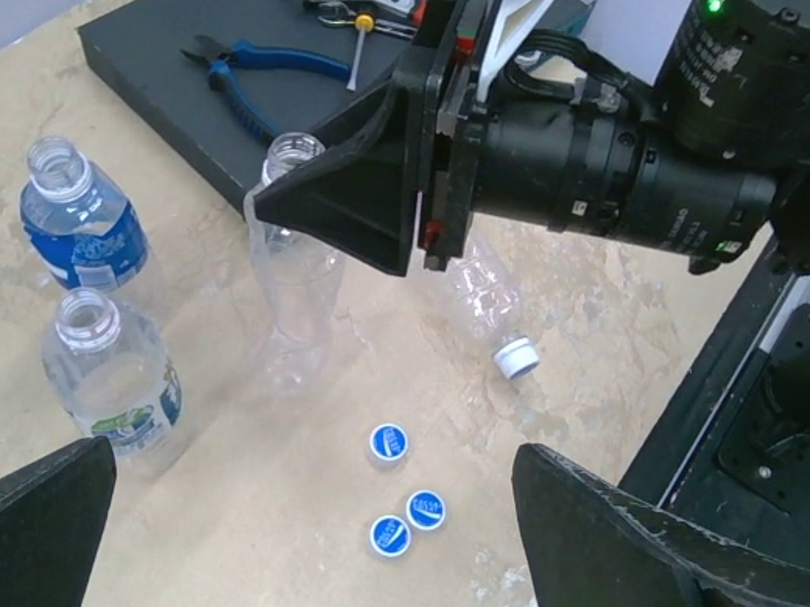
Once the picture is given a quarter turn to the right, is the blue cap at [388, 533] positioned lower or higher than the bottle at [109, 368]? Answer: Lower.
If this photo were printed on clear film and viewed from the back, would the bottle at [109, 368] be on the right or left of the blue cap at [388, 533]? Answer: Right.
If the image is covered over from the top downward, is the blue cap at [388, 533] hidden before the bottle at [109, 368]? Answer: No.
